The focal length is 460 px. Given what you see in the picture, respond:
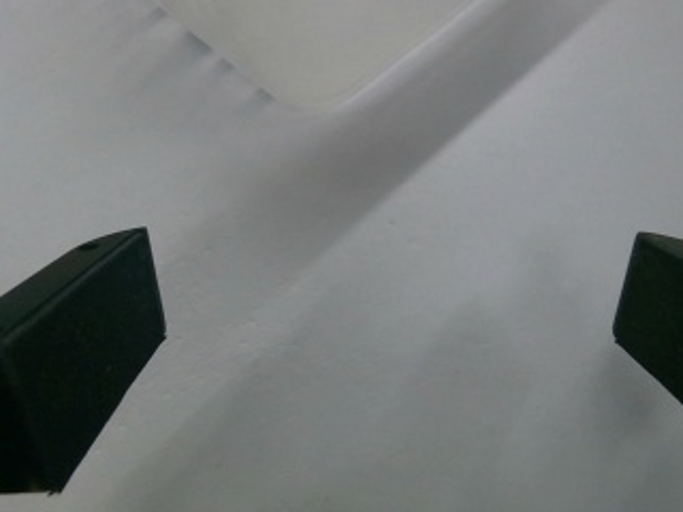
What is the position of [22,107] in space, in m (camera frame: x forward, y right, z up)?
(0.188, -0.127, 0.059)

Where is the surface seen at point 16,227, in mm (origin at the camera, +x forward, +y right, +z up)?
(161, -111, 10)

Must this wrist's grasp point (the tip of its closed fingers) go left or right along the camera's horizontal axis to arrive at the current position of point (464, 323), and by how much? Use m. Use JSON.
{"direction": "right", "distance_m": 0.019}

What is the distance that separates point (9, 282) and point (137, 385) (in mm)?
61

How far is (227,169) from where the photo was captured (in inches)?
6.23

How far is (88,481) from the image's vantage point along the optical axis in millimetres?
119

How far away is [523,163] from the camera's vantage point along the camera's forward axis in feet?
0.467

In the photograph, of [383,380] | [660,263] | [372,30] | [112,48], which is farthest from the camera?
[112,48]

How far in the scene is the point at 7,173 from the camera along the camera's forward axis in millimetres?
173

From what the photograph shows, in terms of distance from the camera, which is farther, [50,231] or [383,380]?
[50,231]

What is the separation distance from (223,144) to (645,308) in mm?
136

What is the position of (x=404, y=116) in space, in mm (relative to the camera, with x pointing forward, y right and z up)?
(158, 22, 48)

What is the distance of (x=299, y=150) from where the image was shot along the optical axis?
0.158 meters

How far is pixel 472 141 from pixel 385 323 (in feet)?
0.220

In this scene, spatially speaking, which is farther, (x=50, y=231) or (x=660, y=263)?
(x=50, y=231)

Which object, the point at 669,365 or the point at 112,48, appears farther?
the point at 112,48

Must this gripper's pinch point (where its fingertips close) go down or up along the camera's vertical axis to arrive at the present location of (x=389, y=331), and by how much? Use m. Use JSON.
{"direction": "down", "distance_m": 0.018}

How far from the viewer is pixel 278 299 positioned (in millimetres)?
134

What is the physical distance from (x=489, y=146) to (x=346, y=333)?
0.076 meters

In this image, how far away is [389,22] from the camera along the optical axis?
0.155 m

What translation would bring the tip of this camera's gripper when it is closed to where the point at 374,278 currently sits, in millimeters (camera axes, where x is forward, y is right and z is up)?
(21, -4, -4)

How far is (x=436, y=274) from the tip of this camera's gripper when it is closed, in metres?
0.024

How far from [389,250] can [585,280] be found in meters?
0.054

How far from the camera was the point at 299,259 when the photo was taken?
139 millimetres

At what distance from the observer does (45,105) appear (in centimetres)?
18.6

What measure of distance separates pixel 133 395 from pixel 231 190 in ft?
0.224

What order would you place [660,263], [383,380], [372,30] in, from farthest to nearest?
[372,30] > [383,380] > [660,263]
